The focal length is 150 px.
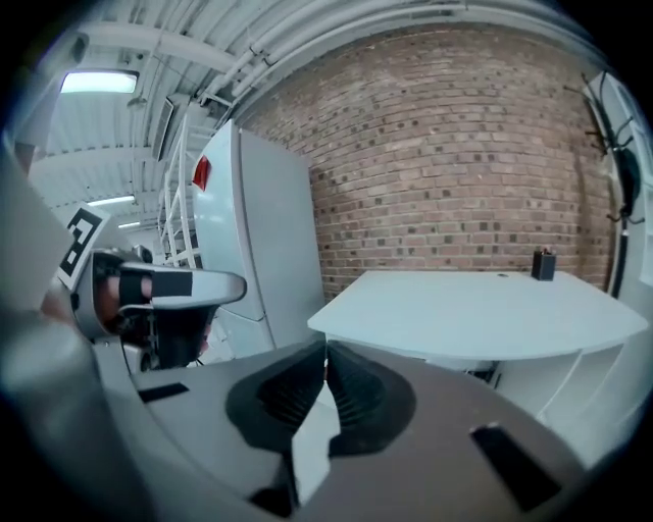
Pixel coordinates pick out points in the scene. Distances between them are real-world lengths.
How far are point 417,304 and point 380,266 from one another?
0.428 m

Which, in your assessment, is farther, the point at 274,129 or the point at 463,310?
the point at 274,129

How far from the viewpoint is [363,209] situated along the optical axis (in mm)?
855

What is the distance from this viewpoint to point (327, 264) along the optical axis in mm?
1063

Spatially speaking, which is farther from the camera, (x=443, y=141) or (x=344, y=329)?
(x=443, y=141)

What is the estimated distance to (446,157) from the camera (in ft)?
1.872

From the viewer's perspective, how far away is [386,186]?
0.762 metres

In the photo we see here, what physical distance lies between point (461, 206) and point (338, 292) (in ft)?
2.956

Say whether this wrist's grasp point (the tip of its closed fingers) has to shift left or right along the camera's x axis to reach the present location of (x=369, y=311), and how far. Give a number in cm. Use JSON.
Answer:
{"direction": "right", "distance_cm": 14.7}

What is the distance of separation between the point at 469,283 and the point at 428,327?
15.78 inches

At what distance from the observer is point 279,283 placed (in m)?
0.698

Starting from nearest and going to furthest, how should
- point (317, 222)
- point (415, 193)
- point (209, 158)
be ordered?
point (209, 158)
point (415, 193)
point (317, 222)

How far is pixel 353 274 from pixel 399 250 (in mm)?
325

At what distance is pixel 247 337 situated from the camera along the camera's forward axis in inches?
27.01

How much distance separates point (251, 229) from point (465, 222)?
0.994 metres

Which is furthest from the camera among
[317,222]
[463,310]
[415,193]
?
[317,222]

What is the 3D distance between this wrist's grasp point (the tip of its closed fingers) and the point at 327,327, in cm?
33.6

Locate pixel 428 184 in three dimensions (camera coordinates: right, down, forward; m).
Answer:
(0.517, -0.393, 0.654)

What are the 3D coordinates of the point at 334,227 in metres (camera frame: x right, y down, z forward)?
(0.047, -0.213, 0.976)

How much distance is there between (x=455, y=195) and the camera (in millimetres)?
598

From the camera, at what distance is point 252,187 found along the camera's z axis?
1.839 feet

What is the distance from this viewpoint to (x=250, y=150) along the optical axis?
0.530 meters

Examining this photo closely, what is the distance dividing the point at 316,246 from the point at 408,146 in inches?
31.31

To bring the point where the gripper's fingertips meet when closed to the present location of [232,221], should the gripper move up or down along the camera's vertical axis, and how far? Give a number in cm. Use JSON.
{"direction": "up", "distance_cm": 19.8}

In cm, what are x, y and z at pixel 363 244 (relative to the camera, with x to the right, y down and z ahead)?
(22.2, -10.0, 90.3)

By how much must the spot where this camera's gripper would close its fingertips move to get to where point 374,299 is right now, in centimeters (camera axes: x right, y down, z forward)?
(18.8, 9.2, 44.7)

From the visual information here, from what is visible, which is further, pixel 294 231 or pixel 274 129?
pixel 274 129
